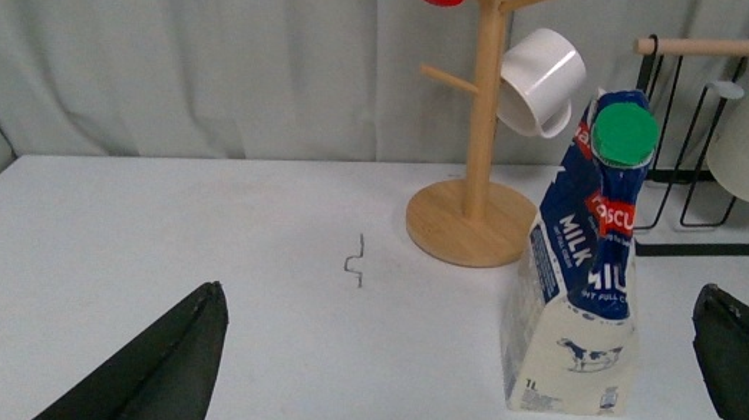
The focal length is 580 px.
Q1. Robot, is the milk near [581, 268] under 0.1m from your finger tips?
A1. no

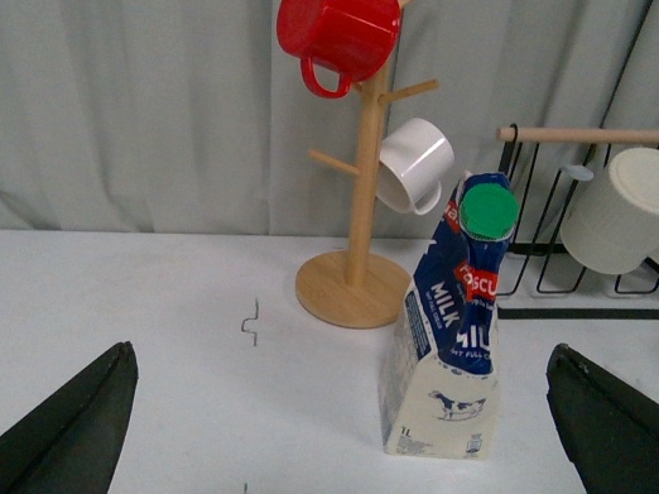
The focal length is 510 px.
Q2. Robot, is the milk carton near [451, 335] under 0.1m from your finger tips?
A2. no

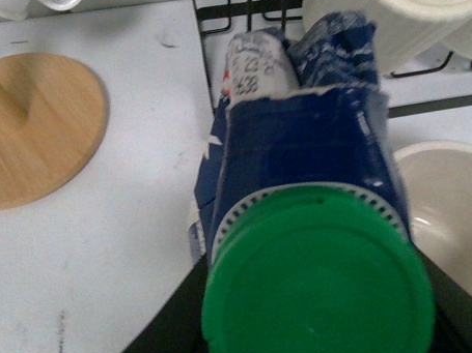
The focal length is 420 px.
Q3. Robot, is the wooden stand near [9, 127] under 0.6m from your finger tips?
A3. yes

